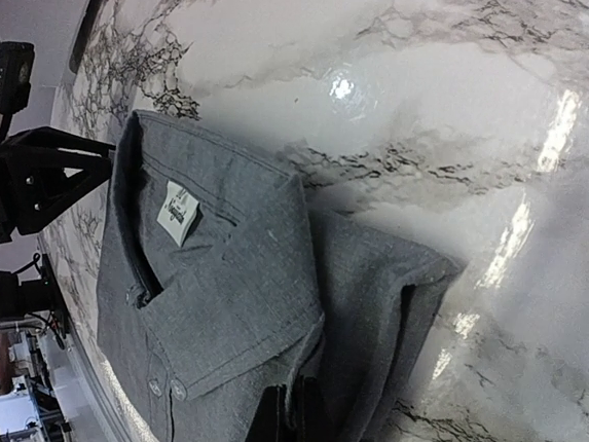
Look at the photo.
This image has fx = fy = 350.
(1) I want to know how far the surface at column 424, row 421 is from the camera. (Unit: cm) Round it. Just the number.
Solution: 12
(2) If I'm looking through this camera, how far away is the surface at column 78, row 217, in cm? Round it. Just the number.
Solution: 40
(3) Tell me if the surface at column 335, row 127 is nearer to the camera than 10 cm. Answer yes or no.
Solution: No.
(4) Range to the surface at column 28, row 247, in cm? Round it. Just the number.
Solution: 71
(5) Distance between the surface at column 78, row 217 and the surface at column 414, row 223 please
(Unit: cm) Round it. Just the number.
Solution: 43
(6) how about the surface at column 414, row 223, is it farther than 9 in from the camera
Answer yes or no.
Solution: No.
